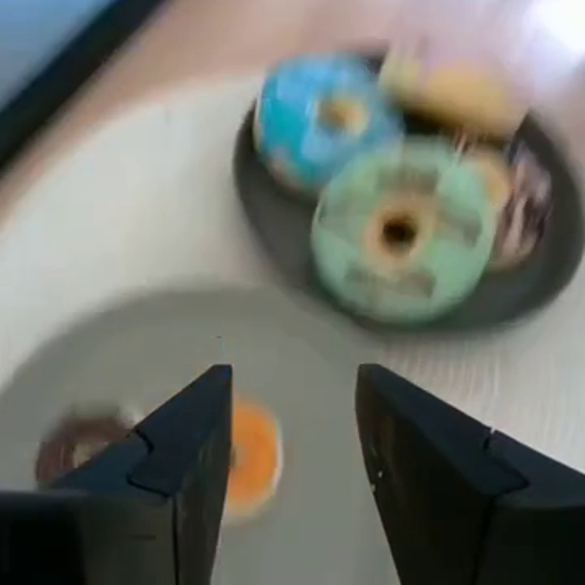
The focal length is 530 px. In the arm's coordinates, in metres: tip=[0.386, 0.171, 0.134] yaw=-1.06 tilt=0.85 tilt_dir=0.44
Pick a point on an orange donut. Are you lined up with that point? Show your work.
Orange donut: at (251, 455)
Where the gripper would land, going straight down: (256, 487)
Error right in the image ~ -0.002 m
Error up in the image ~ 0.013 m
Image right, in the arm's axes = (cos(yaw), sin(yaw)) = (cos(-1.06), sin(-1.06)) = (0.489, -0.872)
Image up, in the arm's axes = (-sin(yaw), cos(yaw)) = (0.872, 0.489)
Move = error right * image right + error up * image up = -0.002 * (0.489, -0.872) + 0.013 * (0.872, 0.489) = (0.010, 0.008) m
Target = tip + move = (0.386, 0.171) + (0.010, 0.008) = (0.396, 0.179) m
Distance to move = sqrt(0.010**2 + 0.008**2) = 0.013 m
Lined up (within 0.02 m)? 0.013 < 0.02, so yes
